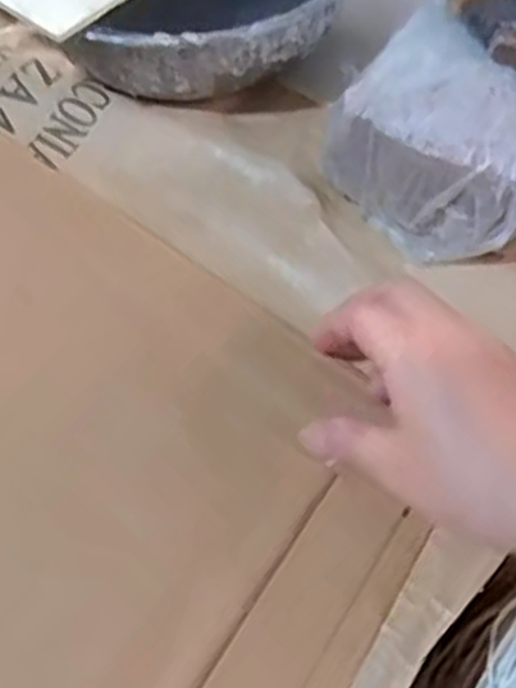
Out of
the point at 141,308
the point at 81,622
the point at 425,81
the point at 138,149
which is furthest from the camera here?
the point at 138,149

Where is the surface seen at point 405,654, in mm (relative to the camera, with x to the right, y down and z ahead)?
(56, 118, 365)

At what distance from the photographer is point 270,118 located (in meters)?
0.504

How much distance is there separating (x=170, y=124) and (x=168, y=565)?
246mm

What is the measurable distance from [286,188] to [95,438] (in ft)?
0.562

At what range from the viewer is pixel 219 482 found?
38.4 cm

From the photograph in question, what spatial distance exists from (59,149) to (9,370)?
0.168 m

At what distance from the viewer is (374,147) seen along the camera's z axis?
1.409 feet

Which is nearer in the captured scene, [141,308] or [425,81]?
[141,308]

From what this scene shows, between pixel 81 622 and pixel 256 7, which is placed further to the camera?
pixel 256 7

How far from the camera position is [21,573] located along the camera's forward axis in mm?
361

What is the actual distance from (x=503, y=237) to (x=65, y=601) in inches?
9.89

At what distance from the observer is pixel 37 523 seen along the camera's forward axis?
0.369 metres

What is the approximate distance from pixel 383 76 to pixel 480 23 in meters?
0.056

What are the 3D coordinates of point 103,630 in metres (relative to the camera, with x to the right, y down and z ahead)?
(-0.060, 0.110, 0.358)

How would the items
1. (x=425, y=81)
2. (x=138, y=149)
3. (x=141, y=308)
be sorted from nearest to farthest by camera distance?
(x=141, y=308) < (x=425, y=81) < (x=138, y=149)

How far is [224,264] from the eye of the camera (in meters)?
0.455

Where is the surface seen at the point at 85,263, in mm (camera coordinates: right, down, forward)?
(-77, -36, 394)

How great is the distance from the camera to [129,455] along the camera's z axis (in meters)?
0.384

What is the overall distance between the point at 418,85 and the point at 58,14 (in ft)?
0.601

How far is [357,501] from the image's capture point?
0.381 m

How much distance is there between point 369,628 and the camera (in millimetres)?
366

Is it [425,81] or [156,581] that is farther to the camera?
[425,81]
